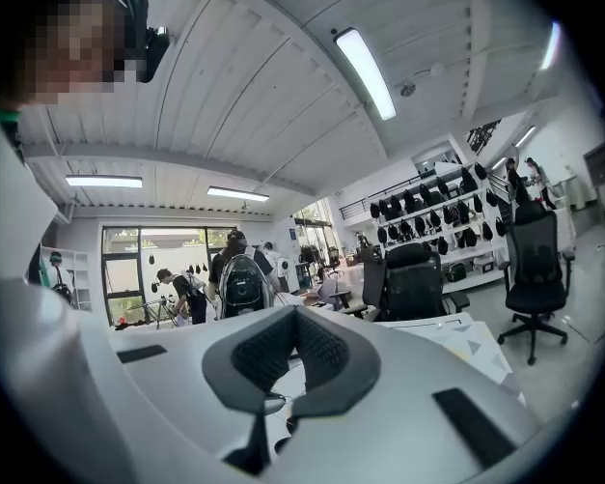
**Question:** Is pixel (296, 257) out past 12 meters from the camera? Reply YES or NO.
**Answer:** NO.

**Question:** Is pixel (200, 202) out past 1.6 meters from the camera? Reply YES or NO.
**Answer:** YES.

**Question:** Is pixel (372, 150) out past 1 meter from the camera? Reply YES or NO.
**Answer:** YES.

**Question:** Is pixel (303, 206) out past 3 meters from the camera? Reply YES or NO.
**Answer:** YES.

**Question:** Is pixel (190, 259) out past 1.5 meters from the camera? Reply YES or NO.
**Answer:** YES.

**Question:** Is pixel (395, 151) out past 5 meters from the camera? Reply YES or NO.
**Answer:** NO.

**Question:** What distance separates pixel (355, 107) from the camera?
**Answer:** 1.31 meters.

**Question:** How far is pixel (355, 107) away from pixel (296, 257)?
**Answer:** 4.69 meters.

